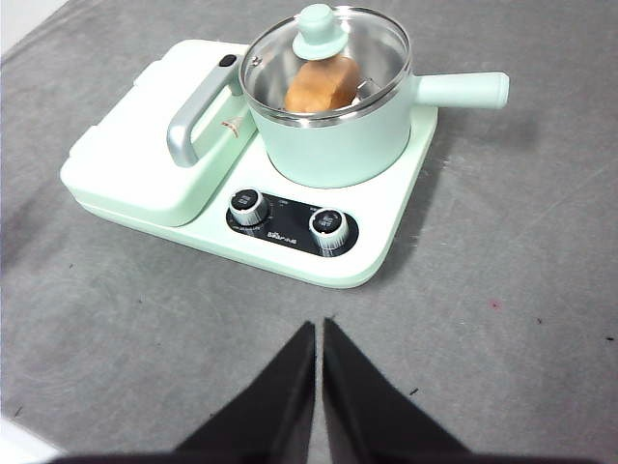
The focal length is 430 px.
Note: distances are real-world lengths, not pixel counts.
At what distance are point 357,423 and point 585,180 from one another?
0.47 metres

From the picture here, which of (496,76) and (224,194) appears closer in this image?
(496,76)

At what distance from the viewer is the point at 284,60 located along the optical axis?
1.372 ft

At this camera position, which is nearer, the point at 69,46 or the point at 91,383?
the point at 91,383

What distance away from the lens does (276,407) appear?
0.257ft

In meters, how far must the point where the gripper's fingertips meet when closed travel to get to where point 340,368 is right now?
0.03

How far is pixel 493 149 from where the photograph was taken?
1.618ft

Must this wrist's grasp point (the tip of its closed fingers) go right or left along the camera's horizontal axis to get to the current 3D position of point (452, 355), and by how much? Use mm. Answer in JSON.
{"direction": "right", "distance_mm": 114}

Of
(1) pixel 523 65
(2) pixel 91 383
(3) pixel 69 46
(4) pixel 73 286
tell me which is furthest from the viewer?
(3) pixel 69 46

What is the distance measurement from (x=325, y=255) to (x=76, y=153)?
0.989ft

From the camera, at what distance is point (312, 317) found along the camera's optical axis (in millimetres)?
413

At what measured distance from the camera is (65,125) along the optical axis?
2.160 feet

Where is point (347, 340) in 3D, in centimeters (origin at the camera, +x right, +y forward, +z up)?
(0.7, 10.6, -2.7)

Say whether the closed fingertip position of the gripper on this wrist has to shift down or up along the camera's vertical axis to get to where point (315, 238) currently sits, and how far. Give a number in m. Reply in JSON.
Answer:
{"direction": "up", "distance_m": 0.023}

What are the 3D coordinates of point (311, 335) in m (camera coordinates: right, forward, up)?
(-0.001, 0.112, -0.027)

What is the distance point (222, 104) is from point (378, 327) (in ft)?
0.90

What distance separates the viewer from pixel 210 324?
1.398ft

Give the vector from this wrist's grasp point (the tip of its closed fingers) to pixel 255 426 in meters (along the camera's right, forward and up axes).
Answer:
(-0.011, -0.050, -0.003)

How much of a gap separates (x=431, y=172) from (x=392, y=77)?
0.424 feet

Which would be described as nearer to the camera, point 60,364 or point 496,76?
point 496,76

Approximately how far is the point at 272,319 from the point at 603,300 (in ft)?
0.96

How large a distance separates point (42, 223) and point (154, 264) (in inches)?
7.17

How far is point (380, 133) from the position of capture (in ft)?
1.27

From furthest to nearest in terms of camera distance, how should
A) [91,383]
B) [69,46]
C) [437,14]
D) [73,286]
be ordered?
[69,46] > [437,14] > [73,286] > [91,383]

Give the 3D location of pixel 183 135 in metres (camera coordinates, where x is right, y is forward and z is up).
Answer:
(-0.126, 0.415, 0.090)

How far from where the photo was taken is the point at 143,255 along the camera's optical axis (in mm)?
489

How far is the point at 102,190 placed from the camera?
1.437ft
